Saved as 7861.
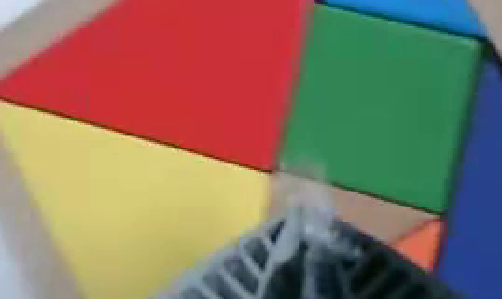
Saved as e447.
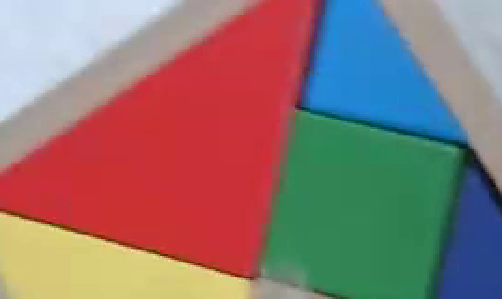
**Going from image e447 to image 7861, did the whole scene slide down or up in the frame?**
up

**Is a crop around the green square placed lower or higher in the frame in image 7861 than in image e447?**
higher

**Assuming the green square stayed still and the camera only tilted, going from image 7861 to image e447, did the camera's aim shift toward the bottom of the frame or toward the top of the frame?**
toward the top of the frame

